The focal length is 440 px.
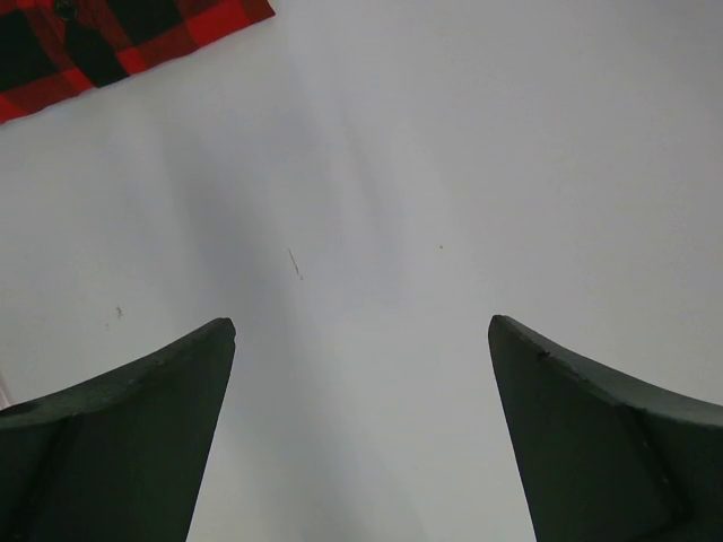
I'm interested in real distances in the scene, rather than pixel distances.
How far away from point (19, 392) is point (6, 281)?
0.09m

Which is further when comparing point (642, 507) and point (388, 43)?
point (388, 43)

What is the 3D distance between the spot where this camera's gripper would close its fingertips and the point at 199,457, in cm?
6.2

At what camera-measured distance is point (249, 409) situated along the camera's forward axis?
349 mm

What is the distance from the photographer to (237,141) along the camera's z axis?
317mm

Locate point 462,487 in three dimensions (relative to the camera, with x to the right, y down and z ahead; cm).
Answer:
(8.1, 17.7, 36.4)

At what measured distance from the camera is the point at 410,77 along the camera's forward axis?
0.31 meters

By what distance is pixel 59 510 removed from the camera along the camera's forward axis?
67 mm

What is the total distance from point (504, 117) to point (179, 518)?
31.1cm

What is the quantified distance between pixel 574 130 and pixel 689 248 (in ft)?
0.43

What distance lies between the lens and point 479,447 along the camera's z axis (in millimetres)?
359

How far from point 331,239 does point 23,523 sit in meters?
0.27

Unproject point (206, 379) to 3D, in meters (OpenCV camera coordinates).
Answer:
(-0.044, 0.029, 0.122)

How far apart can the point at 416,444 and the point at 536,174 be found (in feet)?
0.76

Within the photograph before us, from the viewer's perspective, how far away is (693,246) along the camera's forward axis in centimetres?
33.6

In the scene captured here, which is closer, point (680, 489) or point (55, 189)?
point (680, 489)

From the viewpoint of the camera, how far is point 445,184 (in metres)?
0.33

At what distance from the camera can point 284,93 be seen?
0.31 m

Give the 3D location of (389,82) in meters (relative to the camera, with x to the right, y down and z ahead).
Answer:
(0.017, -0.136, 0.312)

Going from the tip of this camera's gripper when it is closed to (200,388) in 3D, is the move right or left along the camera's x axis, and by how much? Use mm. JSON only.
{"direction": "left", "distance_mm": 43}

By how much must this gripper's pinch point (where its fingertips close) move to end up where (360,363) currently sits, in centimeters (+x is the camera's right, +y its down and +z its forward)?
(-0.2, 5.1, 19.6)

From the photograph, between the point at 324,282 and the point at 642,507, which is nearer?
the point at 642,507

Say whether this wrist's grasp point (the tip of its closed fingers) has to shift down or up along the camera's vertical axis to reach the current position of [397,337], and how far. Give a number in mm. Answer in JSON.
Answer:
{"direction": "down", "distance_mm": 31}

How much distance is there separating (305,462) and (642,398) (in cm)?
32.2

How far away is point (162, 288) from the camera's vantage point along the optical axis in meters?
0.33
